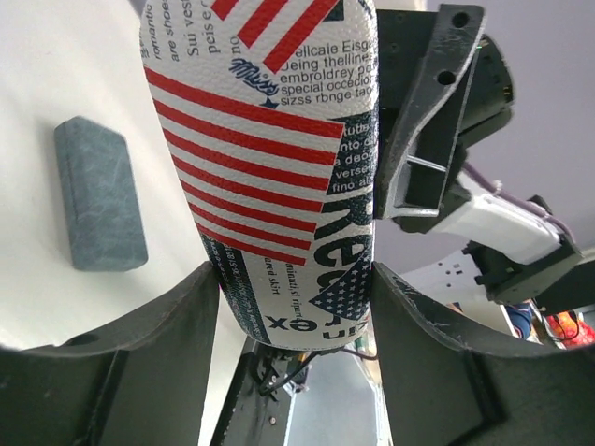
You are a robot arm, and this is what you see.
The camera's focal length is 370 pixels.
- What is the distance between the camera and the flag-striped case at pixel (x=280, y=166), in m?
- That's 0.100 metres.
- Is the point at (x=262, y=175) or the grey block at pixel (x=99, y=194) the nearer one?
- The point at (x=262, y=175), I think.
- The point at (x=536, y=227) — depth, in m?
- Around 0.390 metres.
- Where along the depth axis is the point at (x=50, y=60), counting from the camera, in m?
- Somewhere near 0.411 metres.
- Straight-line distance, the flag-striped case at pixel (x=280, y=166) to the point at (x=55, y=275), in m?
- It's about 0.314 metres.
- Which one is less deep in the scene, the point at (x=320, y=279) or the point at (x=91, y=294)?
- Looks like the point at (x=320, y=279).
- Can you tell how far the point at (x=55, y=275) is from the camera, in m?
- Roughly 0.324 metres from the viewpoint.
